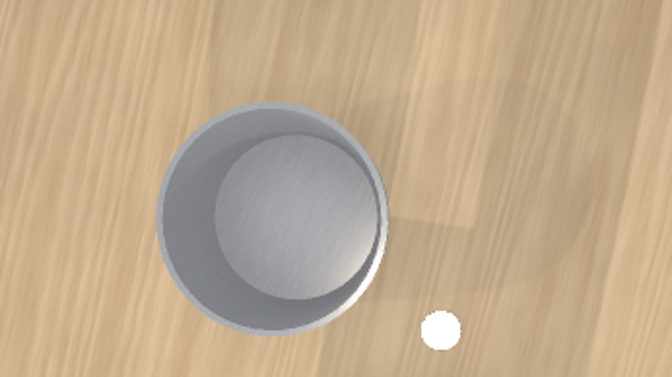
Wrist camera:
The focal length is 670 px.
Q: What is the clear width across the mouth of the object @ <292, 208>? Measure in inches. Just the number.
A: 4.4
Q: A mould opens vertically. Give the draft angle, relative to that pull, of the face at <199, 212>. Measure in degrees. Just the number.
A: 8
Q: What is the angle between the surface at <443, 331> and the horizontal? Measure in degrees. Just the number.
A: 0
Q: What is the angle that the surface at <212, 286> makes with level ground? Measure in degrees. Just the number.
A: 86
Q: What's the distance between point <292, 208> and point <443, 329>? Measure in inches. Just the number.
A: 4.6
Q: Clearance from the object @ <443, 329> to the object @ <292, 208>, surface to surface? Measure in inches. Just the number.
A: 1.8
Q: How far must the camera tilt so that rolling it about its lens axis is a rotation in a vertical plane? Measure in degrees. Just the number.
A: 83
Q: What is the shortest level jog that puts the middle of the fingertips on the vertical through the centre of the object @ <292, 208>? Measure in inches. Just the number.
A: 3.2
